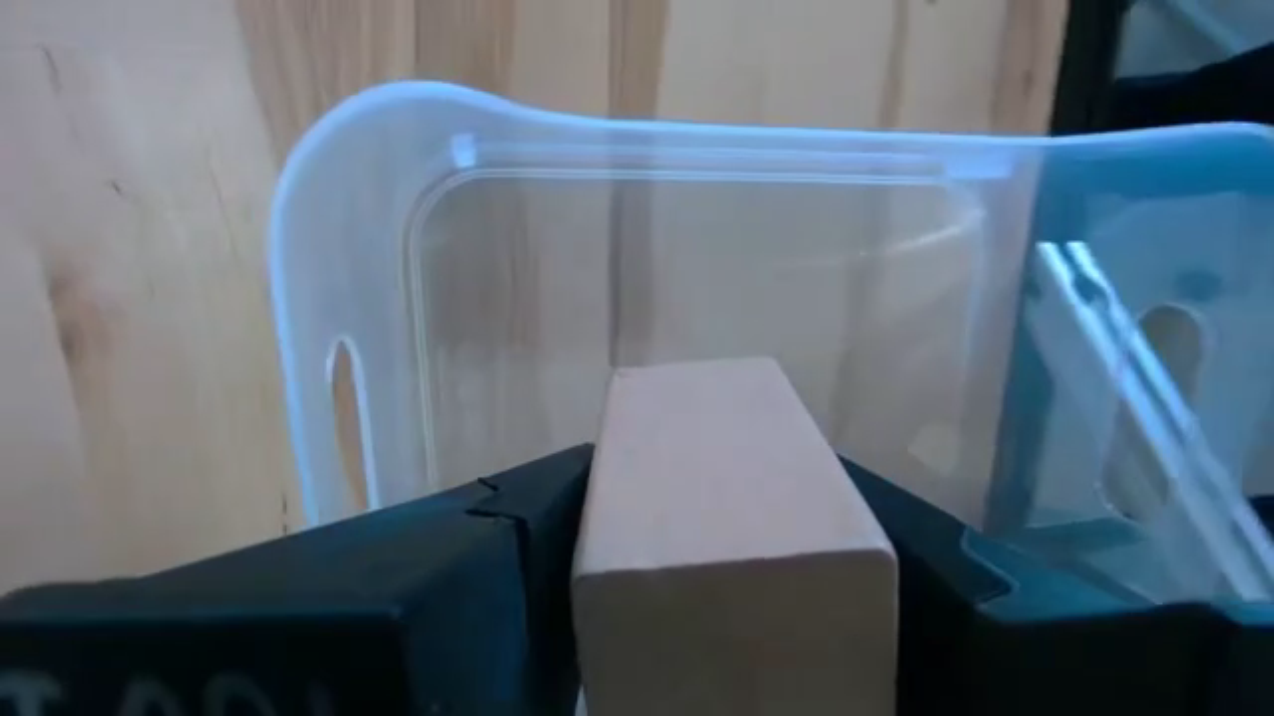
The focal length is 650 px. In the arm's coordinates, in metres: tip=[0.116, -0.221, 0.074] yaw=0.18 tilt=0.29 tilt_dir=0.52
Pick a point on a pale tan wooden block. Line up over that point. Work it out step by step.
Pale tan wooden block: at (737, 587)
Where the gripper would land: (599, 361)
Gap right in the picture ≈ -0.014 m (measured in the arm's xy plane; from this camera angle, the point appears right of the landing spot)
Gap up in the picture ≈ 0.010 m (measured in the arm's xy plane; from this camera angle, the point appears below the landing spot)
Picture right, in the arm's axes = (cos(yaw), sin(yaw)) = (cos(0.18), sin(0.18)) = (0.984, 0.179)
Picture up, in the arm's axes = (-sin(yaw), cos(yaw)) = (-0.179, 0.984)
Move = gap right * picture right + gap up * picture up = -0.014 * (0.984, 0.179) + 0.010 * (-0.179, 0.984) = (-0.016, 0.007) m
Goal = tip + move = (0.116, -0.221) + (-0.016, 0.007) = (0.100, -0.214) m
Length of the move = sqrt((-0.016)^2 + 0.007^2) = 0.017 m
Lined up already (within 0.02 m)? 0.017 < 0.02, so yes
